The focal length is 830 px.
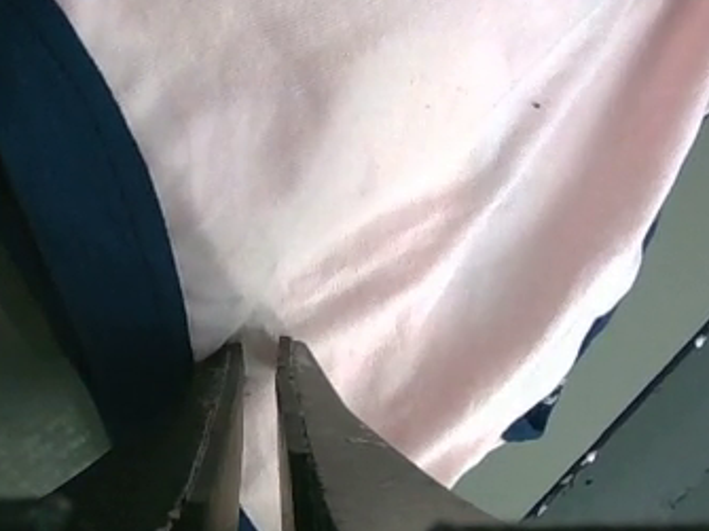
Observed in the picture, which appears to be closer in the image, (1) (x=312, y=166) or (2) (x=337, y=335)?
(1) (x=312, y=166)

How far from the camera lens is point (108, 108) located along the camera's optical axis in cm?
10.3

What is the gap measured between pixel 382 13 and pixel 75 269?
62 mm

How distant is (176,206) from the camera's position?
12.3cm

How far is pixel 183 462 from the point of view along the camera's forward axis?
0.09 m

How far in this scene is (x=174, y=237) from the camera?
12.5 centimetres

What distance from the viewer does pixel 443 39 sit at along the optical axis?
0.14 meters

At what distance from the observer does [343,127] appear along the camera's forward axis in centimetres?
13.5

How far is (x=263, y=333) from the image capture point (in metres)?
0.15

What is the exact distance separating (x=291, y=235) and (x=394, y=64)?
0.03 meters

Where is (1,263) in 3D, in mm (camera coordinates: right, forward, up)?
(-51, 115, 0)

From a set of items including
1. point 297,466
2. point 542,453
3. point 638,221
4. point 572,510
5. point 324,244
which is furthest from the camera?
point 572,510

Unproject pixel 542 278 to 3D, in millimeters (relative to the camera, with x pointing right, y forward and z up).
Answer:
(39, 182, -3)

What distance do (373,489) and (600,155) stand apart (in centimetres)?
12.2

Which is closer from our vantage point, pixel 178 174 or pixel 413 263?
pixel 178 174

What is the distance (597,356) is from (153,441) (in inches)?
6.78

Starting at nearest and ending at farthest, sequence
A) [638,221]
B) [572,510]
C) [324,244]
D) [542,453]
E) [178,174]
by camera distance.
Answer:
[178,174] < [324,244] < [638,221] < [542,453] < [572,510]

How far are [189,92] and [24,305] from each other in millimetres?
41

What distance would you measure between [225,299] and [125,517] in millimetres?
67

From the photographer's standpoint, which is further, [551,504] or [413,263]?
[551,504]

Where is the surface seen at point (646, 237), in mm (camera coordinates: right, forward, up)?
(65, 195, 6)

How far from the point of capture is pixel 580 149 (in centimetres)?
18.3

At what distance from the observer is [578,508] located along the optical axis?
269 mm
